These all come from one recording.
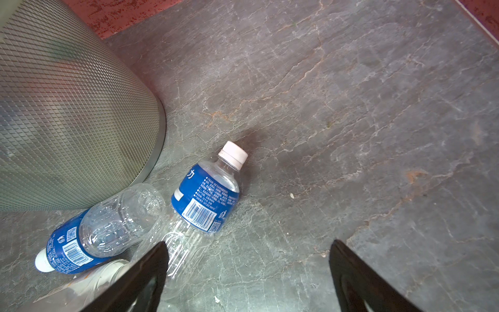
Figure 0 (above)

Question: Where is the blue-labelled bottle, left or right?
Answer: left

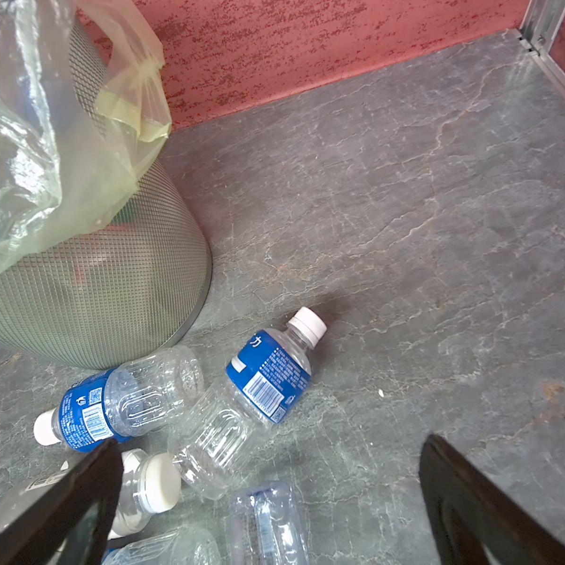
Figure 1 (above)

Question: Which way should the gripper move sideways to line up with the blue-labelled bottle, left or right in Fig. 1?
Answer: left

